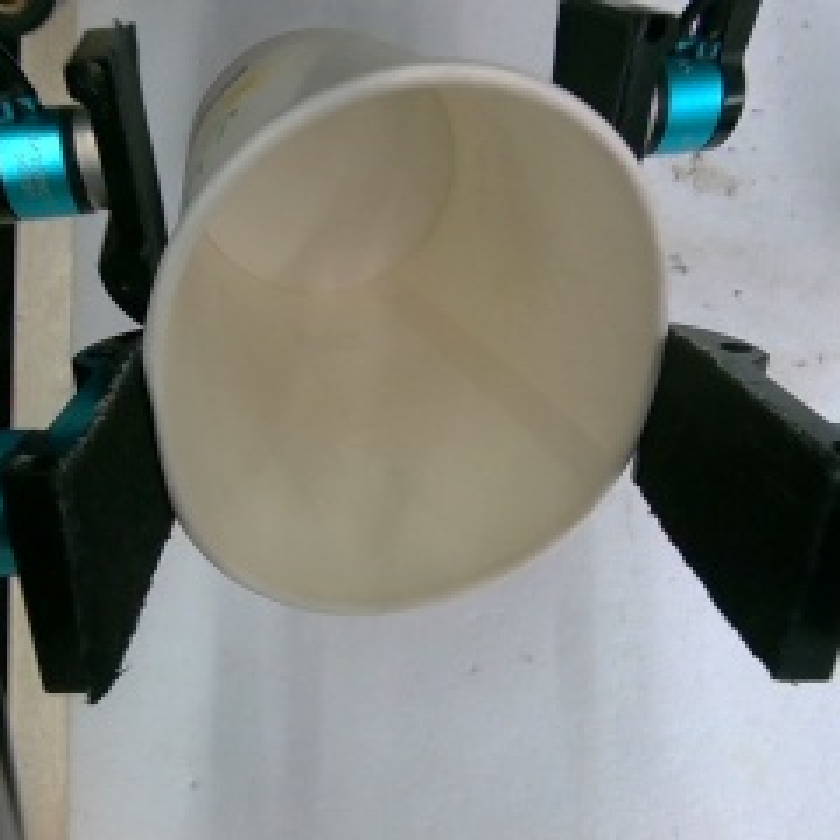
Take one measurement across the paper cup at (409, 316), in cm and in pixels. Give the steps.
Actual size ≈ 6.4 cm
Endpoints: (339, 611), (470, 63)
Size in the image = sqrt((470 - 339)^2 + (611 - 63)^2) = 563 px
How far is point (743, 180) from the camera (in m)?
0.22
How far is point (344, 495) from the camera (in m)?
0.11
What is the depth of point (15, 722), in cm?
17.4
